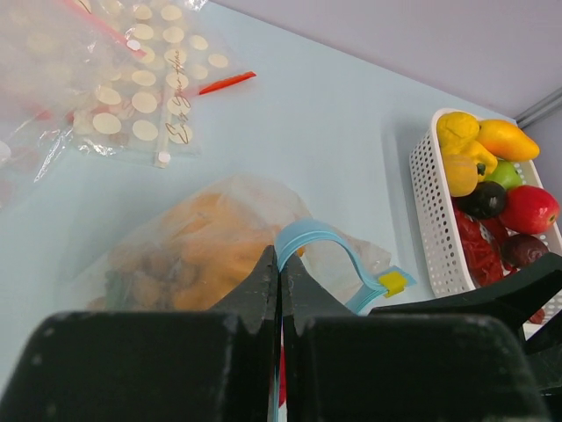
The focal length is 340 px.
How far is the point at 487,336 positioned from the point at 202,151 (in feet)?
1.445

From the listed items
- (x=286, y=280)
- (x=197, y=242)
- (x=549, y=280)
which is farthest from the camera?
(x=197, y=242)

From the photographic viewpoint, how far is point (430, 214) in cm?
51.0

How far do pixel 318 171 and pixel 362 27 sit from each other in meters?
0.314

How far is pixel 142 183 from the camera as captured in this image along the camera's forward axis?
0.397 metres

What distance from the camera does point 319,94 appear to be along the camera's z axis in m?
0.579

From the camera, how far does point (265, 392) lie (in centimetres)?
6.4

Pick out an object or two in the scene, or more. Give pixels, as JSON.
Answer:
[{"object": "zipper", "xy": [306, 230]}]

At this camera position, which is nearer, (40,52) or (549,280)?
(549,280)

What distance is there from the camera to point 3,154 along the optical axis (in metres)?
0.339

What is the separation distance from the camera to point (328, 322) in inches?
1.35

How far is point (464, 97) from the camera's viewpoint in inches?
30.78

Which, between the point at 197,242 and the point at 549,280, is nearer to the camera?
the point at 549,280

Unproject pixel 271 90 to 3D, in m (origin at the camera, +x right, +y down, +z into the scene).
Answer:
(-0.019, -0.192, 0.537)

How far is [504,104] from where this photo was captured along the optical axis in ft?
2.645

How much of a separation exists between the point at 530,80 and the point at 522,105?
0.283 feet

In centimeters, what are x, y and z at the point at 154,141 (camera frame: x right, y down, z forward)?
(-15.8, -8.9, 41.8)

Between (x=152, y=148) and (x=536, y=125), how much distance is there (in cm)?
88.0
